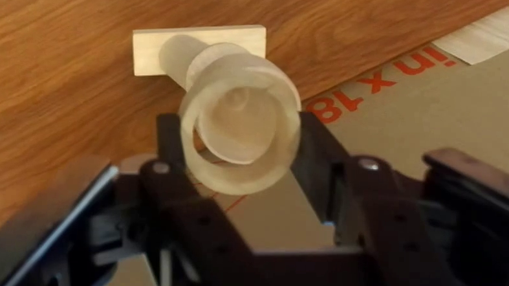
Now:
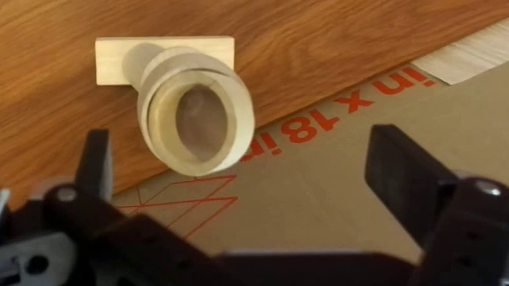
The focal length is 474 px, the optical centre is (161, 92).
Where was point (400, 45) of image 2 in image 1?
[421, 27]
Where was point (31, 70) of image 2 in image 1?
[67, 61]
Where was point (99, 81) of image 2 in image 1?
[136, 72]
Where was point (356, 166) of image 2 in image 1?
[382, 146]
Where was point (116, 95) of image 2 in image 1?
[148, 82]
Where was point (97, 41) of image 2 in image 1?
[134, 33]
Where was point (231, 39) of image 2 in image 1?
[262, 29]
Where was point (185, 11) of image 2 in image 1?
[214, 0]
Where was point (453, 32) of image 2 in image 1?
[473, 13]
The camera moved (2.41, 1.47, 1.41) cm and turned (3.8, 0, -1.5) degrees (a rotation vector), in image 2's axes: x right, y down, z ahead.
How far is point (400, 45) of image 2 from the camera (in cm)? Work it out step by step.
In image 1: (421, 27)
Lens distortion: small
Corrected for the turn = (421, 27) rotated by (-3.8, 0, 1.5) degrees = (421, 66)
Shift in x = 421 - 400 = 21 px
Pixels from centre = 421 - 161 = 260 px
Depth = (focal length * move right - pixels from centre * move ahead) / shift = (474 * 2.41 - 260 * 1.41) / 21 = (1142.34 - 366.6) / 21 = 775.74 / 21 = 36.9 cm
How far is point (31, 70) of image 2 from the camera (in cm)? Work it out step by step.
In image 1: (67, 61)
Lens distortion: small
Corrected for the turn = (67, 61) rotated by (-3.8, 0, 1.5) degrees = (68, 90)
Shift in x = 68 - 31 = 37 px
Pixels from centre = 68 - 161 = -93 px
Depth = (focal length * move right - pixels from centre * move ahead) / shift = (474 * 2.41 - (-93) * 1.41) / 37 = (1142.34 - (-131.13)) / 37 = 1273.47 / 37 = 34.4 cm
